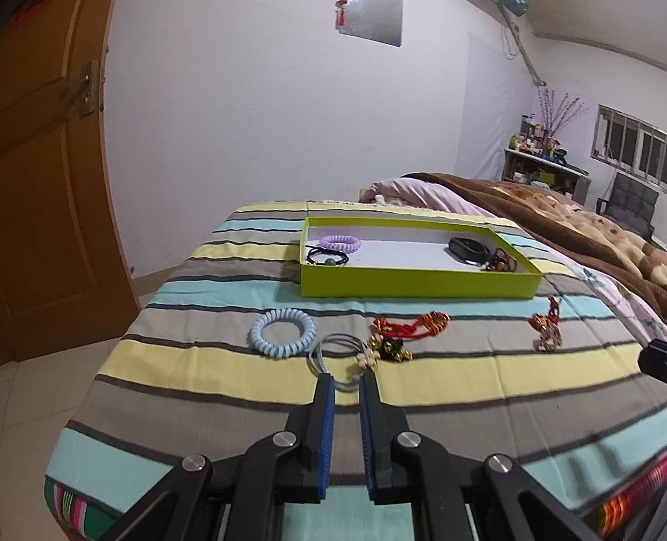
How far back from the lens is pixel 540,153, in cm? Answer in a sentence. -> In this image, the depth of pixel 540,153 is roughly 202.3cm.
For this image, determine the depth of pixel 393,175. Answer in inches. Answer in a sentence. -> The distance from the camera to pixel 393,175 is 65.9in.
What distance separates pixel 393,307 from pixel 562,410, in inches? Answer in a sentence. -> The estimated distance from pixel 562,410 to pixel 393,307 is 7.2in.
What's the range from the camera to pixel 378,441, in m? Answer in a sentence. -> The z-distance from the camera to pixel 378,441 is 0.073m.
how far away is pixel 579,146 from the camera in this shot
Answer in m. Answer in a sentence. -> Looking through the camera, pixel 579,146 is about 1.786m away.
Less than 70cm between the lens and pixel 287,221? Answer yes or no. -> yes
